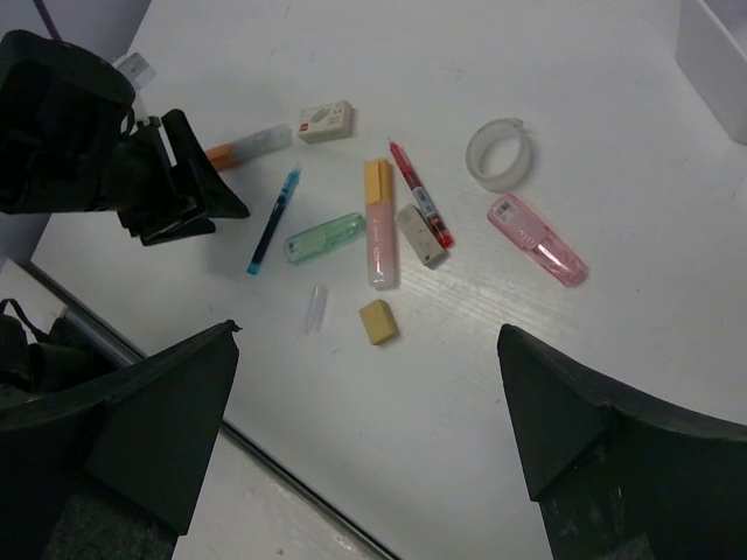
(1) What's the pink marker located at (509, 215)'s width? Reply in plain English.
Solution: Approximately 2.4 cm.
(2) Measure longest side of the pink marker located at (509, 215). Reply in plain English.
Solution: 8.6 cm, roughly.
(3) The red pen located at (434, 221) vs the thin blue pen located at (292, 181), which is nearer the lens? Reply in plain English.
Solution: It looks like the red pen is nearer.
